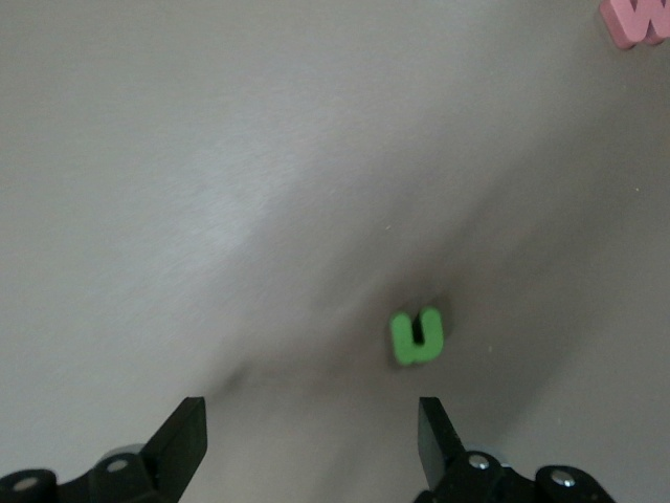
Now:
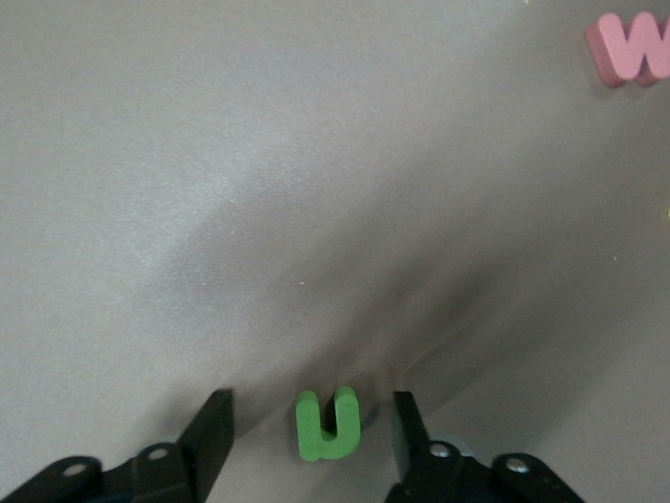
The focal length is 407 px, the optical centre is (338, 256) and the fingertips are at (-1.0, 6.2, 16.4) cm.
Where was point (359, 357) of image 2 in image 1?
[436, 284]
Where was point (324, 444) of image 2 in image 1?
[415, 351]
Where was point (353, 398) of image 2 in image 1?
[435, 314]
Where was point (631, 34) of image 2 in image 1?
[638, 4]
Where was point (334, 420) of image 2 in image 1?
[421, 332]
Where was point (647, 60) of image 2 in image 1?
[652, 24]
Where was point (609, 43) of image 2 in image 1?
[620, 14]
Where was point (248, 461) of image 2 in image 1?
[355, 369]
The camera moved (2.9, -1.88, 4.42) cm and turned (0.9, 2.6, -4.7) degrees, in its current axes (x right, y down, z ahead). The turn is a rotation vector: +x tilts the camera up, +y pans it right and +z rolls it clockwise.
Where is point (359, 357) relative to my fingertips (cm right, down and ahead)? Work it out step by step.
In image 1: (436, 284)
Lens distortion: small
With the camera's turn undone = (436, 284) rotated by (-0.9, -2.6, 4.7) degrees = (414, 297)
Disparity in y = 297 - 357 = -60 px
Pixels from centre = 297 - 256 = 41 px
Depth = (focal length × move down - pixels from centre × move ahead) / disparity = (407 × (-1.88) - 41 × 4.42) / (-60) = (-765.16 - 181.22) / (-60) = -946.38 / (-60) = 15.8 cm
Right of the camera = (x - centre x) × depth / focal length = (359 - 338) × 15.8 / 407 = 0.8 cm
Down from the camera = (y - centre y) × depth / focal length = (357 - 256) × 15.8 / 407 = 3.9 cm
Offset = (right, down, depth) - fingertips = (0.8, 3.9, 15.8) - (-1.0, 6.2, 16.4) = (1.8, -2.3, -0.6) cm
Would the fingertips close on that exact spot? no
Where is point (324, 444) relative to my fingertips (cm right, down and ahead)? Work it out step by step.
In image 1: (415, 351)
Lens distortion: small
With the camera's turn undone = (415, 351) rotated by (-0.9, -2.6, 4.7) degrees = (388, 362)
Disparity in y = 362 - 444 = -82 px
Pixels from centre = 362 - 256 = 106 px
Depth = (focal length × move down - pixels from centre × move ahead) / disparity = (407 × (-1.88) - 106 × 4.42) / (-82) = (-765.16 - 468.52) / (-82) = -1233.68 / (-82) = 15.0 cm
Right of the camera = (x - centre x) × depth / focal length = (324 - 338) × 15.0 / 407 = -0.5 cm
Down from the camera = (y - centre y) × depth / focal length = (444 - 256) × 15.0 / 407 = 6.9 cm
Offset = (right, down, depth) - fingertips = (-0.5, 6.9, 15.0) - (-1.0, 6.2, 16.4) = (0.5, 0.7, -1.4) cm
Would the fingertips close on that exact spot? yes
